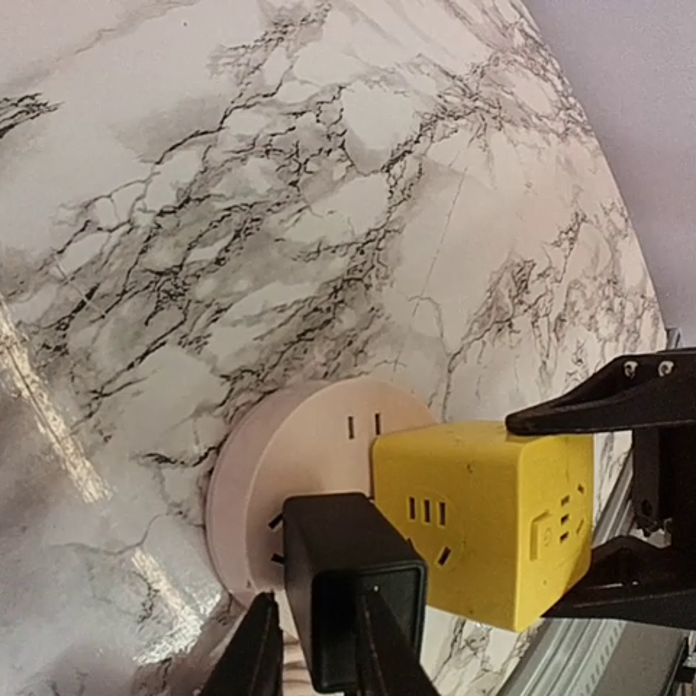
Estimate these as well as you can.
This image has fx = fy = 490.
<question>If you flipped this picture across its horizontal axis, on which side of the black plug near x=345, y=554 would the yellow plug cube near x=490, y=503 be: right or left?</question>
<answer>right</answer>
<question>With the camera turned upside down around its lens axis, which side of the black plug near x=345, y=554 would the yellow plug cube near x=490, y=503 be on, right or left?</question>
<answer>left</answer>
